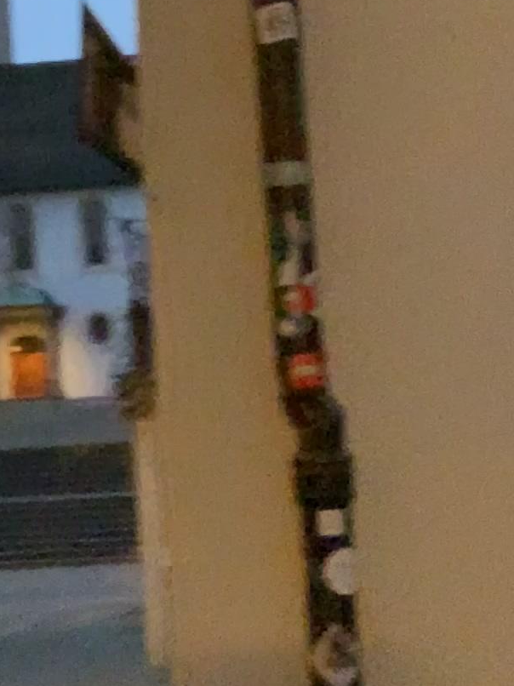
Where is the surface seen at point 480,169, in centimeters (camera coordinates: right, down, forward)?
(46, -36, 287)

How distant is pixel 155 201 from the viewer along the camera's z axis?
289 cm

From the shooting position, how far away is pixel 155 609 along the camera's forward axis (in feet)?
9.29

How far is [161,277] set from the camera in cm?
288

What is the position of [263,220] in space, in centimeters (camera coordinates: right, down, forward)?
(1, -25, 282)

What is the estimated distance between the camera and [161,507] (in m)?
2.83

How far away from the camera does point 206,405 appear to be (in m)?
2.83

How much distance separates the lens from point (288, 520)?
2824 millimetres

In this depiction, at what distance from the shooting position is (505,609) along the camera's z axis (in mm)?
2832

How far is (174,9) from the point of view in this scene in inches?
113

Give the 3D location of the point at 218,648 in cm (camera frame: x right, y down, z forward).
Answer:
(-8, 62, 281)

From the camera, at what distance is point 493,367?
285 cm
